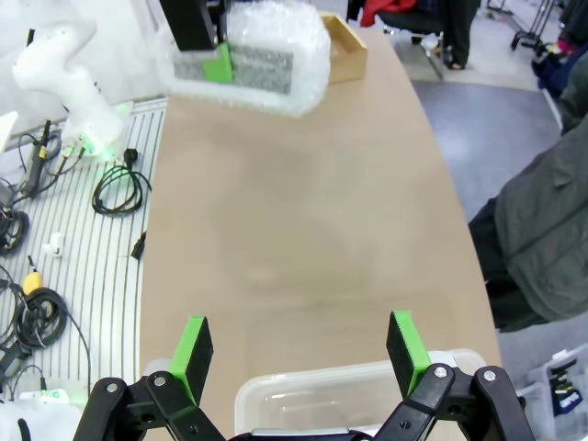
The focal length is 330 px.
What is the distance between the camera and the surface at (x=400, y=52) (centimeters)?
218.9 centimeters
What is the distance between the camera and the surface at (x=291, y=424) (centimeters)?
43.8 centimeters
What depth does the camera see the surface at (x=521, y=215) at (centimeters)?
59.3 centimeters
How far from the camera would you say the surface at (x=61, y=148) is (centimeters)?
85.8 centimeters
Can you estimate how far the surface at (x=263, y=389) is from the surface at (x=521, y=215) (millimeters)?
602 millimeters
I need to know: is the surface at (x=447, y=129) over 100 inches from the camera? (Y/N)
N
